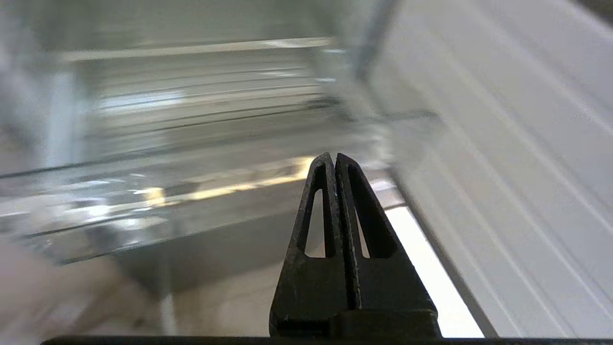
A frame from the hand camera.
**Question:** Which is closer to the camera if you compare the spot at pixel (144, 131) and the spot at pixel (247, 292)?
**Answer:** spot at pixel (144, 131)

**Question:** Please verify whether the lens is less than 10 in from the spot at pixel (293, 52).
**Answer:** No.

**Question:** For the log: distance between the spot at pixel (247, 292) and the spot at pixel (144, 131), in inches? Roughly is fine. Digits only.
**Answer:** 30

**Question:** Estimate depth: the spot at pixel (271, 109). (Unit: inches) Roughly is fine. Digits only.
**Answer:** 22

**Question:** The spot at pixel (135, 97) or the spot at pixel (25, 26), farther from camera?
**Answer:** spot at pixel (135, 97)

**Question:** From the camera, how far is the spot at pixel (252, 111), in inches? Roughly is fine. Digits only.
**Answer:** 22

